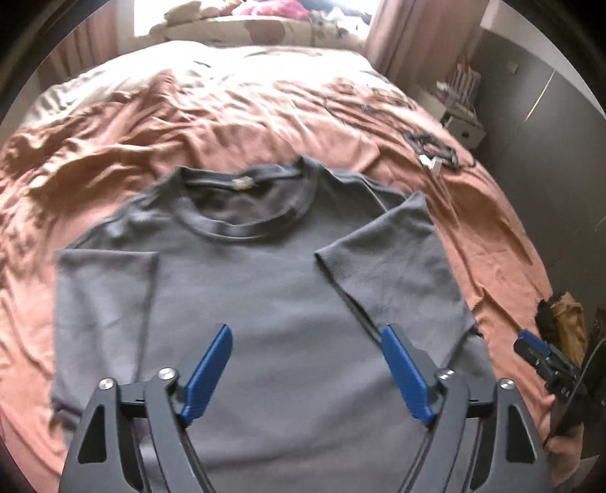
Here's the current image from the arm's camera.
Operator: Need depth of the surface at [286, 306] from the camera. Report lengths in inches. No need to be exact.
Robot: I'd estimate 9 inches.
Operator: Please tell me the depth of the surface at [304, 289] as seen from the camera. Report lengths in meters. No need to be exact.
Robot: Maybe 0.24 meters.
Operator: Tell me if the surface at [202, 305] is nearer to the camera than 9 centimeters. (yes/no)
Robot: no
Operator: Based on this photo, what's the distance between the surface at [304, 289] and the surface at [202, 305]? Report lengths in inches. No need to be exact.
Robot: ~4 inches
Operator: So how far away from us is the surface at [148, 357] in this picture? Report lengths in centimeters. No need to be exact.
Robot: Depth: 17 centimeters.
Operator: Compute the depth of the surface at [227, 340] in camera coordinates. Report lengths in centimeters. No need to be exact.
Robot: It's roughly 10 centimeters from the lens.
